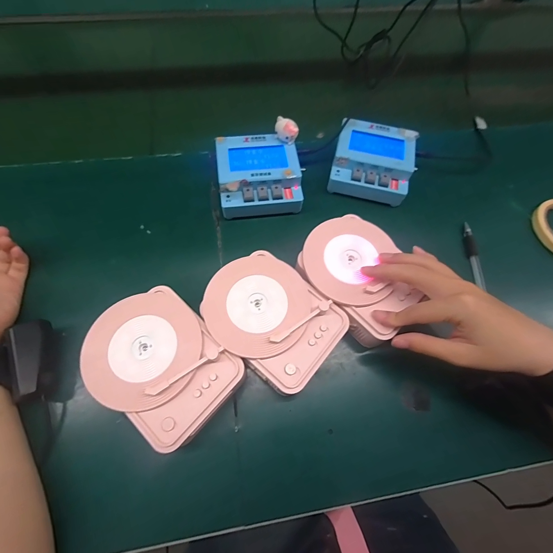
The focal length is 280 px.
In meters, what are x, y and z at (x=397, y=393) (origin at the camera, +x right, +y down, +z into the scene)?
(0.125, 0.120, 0.292)

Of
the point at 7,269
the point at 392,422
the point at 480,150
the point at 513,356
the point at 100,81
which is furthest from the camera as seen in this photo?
the point at 100,81

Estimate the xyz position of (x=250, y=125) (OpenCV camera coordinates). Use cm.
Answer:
(-5.9, -33.6, 63.1)

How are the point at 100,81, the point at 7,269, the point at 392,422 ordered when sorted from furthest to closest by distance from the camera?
the point at 100,81 > the point at 7,269 > the point at 392,422

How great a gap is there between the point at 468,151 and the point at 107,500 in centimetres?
64.5

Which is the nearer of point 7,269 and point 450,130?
point 7,269

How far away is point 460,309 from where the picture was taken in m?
0.226

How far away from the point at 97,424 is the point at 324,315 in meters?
0.239

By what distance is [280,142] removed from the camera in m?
0.363

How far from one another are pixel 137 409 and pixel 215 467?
0.305ft

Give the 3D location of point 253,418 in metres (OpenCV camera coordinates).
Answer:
(-0.023, 0.139, 0.278)

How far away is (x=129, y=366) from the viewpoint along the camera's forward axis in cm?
24.5

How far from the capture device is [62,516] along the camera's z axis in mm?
238

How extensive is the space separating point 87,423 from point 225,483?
0.466 ft

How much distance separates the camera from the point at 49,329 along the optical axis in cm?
28.5

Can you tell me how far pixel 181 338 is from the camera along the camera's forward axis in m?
0.258

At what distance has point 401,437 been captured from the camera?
0.278 meters

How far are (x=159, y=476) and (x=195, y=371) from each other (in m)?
0.103

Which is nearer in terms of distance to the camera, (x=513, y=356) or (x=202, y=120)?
(x=513, y=356)

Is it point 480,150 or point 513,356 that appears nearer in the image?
point 513,356

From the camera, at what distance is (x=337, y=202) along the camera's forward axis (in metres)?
0.396

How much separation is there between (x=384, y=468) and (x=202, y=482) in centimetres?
16.9

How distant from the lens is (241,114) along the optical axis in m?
0.621
